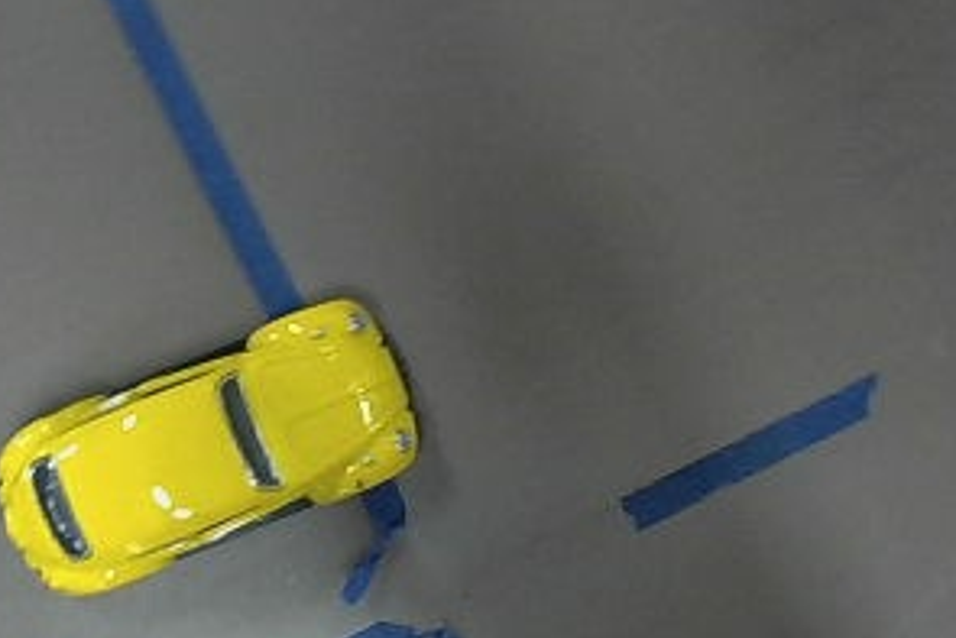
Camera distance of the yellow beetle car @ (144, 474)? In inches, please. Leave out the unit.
14.2

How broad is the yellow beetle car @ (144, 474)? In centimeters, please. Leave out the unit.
4.1

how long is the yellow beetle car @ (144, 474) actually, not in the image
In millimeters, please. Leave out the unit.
106

